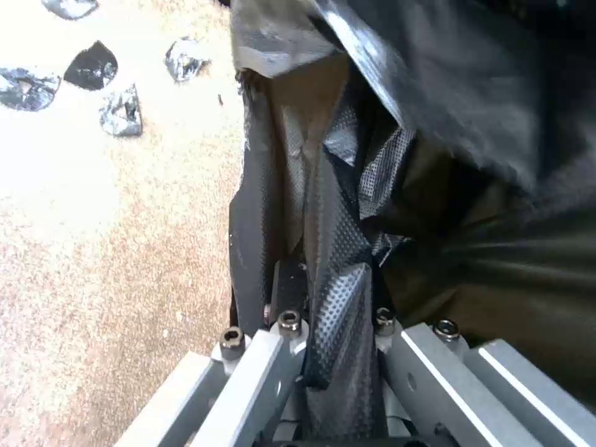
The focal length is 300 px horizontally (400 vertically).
Query: Estimate the distance from the camera to the point at (155, 161). In cm, please. Return JSON.
Result: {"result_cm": 37.4}
Query: Between the point at (180, 153) and the point at (21, 264), how far is it, in cm? Return JSON.
Result: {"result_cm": 18.6}
Query: What distance is the point at (79, 142) from the camera at, in cm? Return JSON.
Result: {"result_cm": 35.9}
Query: In three-dimensional space, how far apart are the point at (146, 156) and the point at (116, 413), in cm? Return JSON.
Result: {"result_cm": 21.8}
Query: In three-dimensional space, how far apart are the point at (79, 142) and the point at (155, 161), in cm? Return JSON.
Result: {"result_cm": 8.8}
